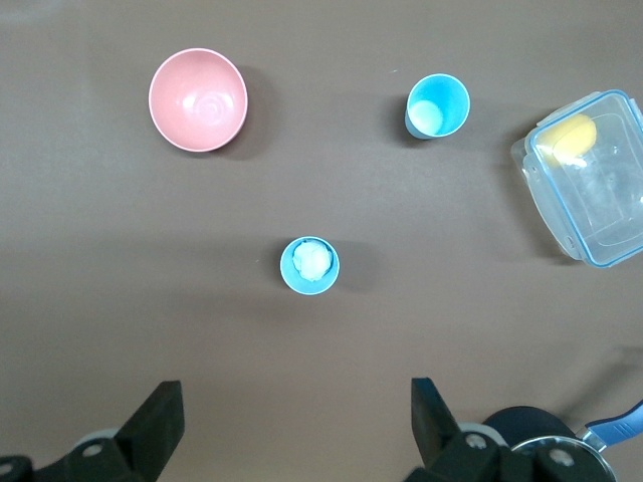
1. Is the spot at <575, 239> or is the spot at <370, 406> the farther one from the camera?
the spot at <370, 406>
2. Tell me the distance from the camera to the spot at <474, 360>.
58.9 cm
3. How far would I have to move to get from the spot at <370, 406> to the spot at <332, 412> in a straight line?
6.0 cm
